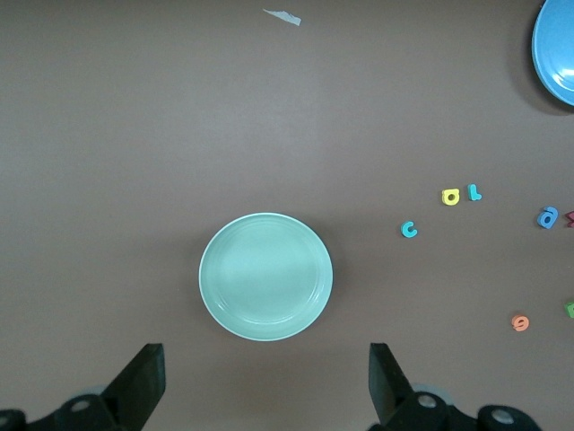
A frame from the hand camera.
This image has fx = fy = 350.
**Question:** What's the sideways correction so the jaws line up with the green plate located at [265, 268]?
**Answer:** Left: 1.1 in.

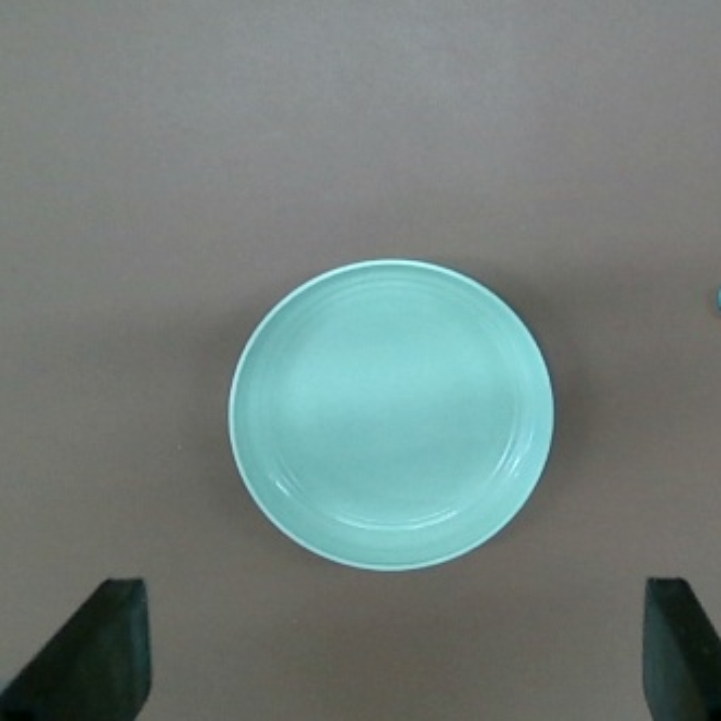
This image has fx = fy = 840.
**Question:** What's the sideways correction so the jaws line up with the green plate located at [389, 405]?
**Answer:** Left: 1.2 in.

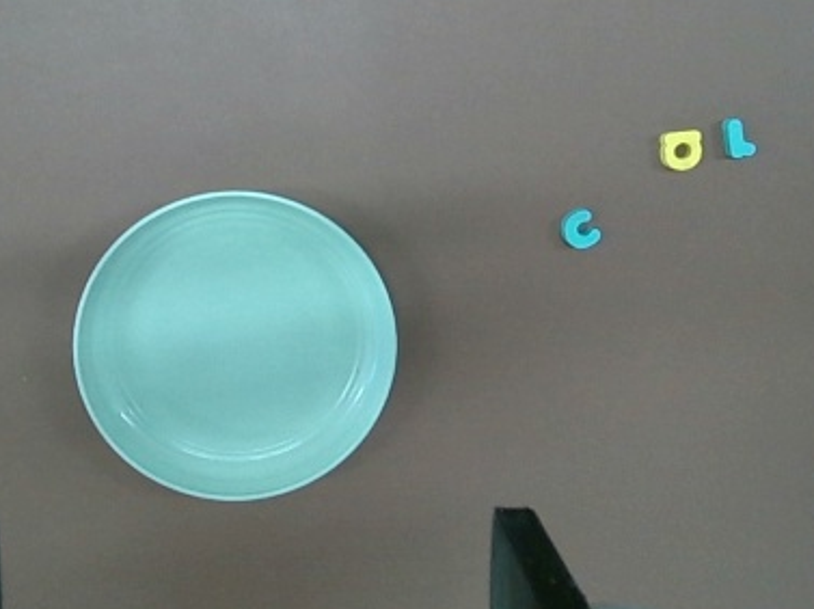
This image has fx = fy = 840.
**Question:** What's the sideways correction so the jaws line up with the green plate located at [234, 331]?
**Answer:** Left: 1.3 in.

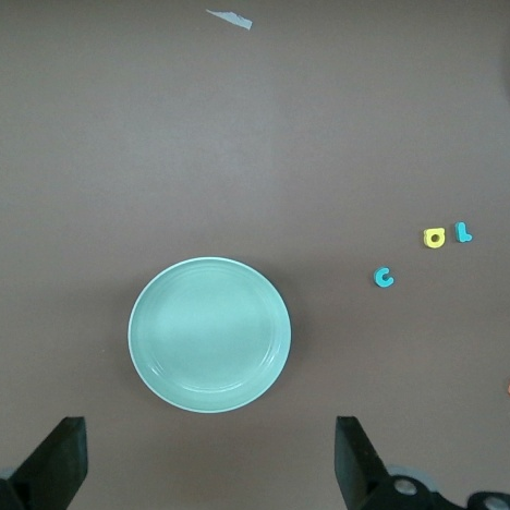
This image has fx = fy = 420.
**Question:** What's the sideways correction so the jaws line up with the green plate located at [209, 326]?
**Answer:** Left: 1.1 in.

